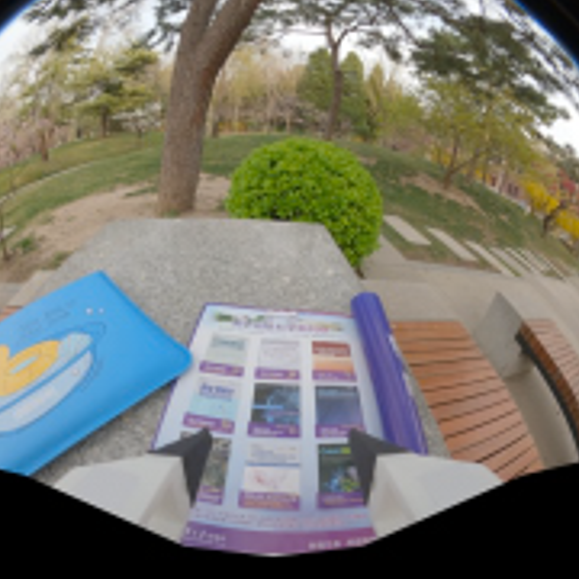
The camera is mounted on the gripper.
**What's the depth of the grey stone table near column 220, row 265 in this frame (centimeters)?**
48.1 cm

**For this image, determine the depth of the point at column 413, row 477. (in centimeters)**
7.2 cm

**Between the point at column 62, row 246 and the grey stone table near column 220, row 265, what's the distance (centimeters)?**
247.5 cm

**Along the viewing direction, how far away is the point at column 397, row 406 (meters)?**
0.229 m

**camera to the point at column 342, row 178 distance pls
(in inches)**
58.8 in

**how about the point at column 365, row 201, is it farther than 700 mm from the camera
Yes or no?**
yes

